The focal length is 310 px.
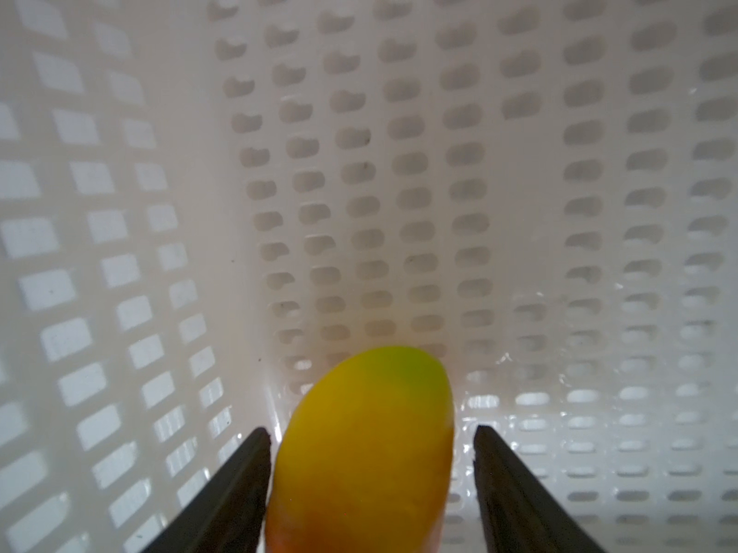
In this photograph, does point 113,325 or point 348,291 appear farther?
point 348,291

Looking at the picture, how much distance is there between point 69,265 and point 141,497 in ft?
0.184

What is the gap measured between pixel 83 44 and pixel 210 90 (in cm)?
2.9

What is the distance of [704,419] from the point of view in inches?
4.00

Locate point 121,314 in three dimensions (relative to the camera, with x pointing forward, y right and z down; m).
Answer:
(0.077, -0.061, 0.009)

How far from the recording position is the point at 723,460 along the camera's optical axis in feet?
0.342

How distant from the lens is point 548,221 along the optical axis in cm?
9.2

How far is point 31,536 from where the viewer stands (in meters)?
0.062

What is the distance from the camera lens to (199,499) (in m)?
0.066

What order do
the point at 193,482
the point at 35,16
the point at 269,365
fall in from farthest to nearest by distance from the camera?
the point at 269,365, the point at 193,482, the point at 35,16

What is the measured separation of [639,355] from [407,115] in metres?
0.102

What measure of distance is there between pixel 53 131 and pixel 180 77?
0.037 m

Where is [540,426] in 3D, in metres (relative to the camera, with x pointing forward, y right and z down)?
(0.110, 0.060, 0.049)

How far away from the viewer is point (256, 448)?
0.083 m

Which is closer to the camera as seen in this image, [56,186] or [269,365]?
[56,186]

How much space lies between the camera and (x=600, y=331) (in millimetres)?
98

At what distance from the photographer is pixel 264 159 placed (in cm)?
9.7
